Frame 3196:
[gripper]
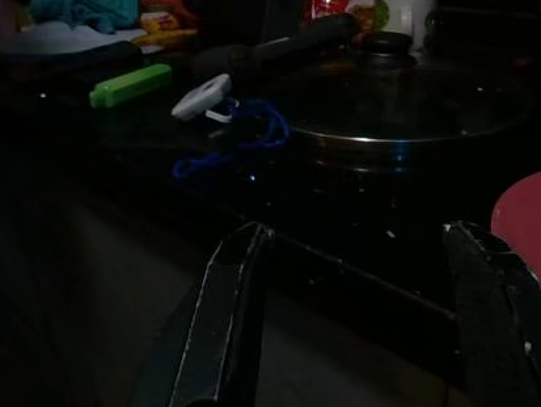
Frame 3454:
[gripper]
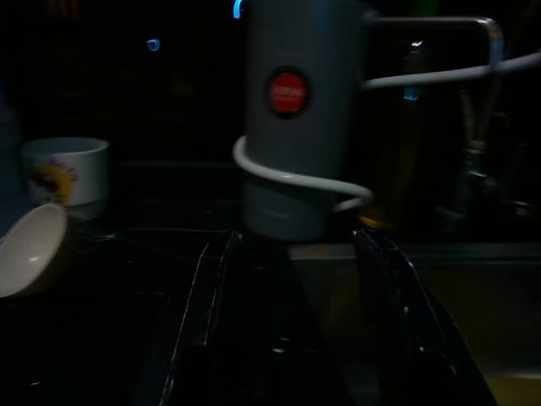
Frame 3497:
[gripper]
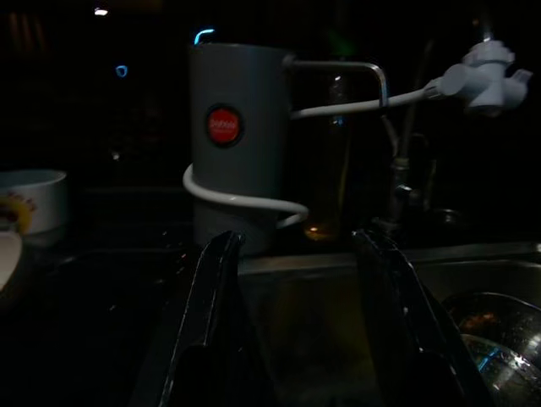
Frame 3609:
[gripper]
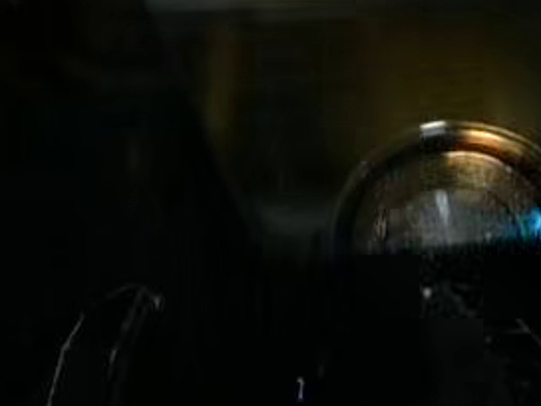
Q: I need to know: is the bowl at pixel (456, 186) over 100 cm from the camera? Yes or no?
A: No
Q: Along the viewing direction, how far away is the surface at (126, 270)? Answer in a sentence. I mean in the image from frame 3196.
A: The estimated depth of the surface at (126, 270) from the camera is 54.3 cm.
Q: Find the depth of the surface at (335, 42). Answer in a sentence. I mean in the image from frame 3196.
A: The z-distance from the camera to the surface at (335, 42) is 60.4 cm.
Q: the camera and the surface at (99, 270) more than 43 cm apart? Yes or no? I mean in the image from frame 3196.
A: Yes
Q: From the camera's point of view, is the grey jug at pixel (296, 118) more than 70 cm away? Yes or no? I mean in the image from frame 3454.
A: No
